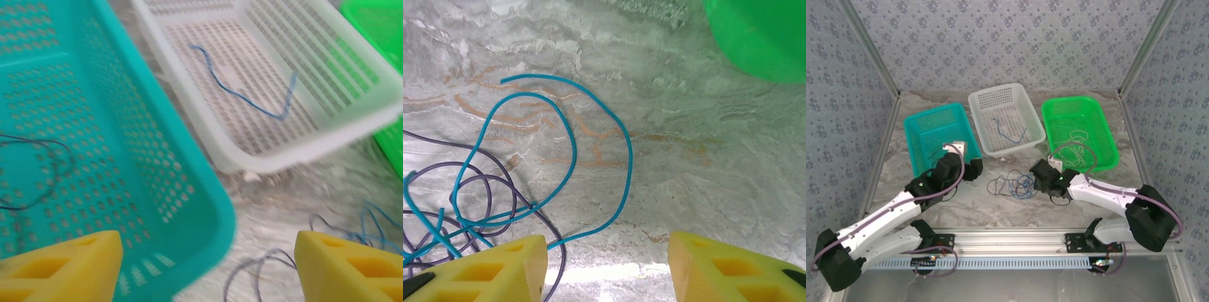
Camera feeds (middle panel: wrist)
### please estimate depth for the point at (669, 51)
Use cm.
12.3 centimeters

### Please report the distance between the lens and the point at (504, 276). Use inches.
2.5 inches

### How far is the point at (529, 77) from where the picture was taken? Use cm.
13.3 centimeters

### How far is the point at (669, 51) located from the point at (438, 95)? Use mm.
129 millimeters

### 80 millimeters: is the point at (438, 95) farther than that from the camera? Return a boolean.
True

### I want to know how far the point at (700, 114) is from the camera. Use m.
0.122 meters

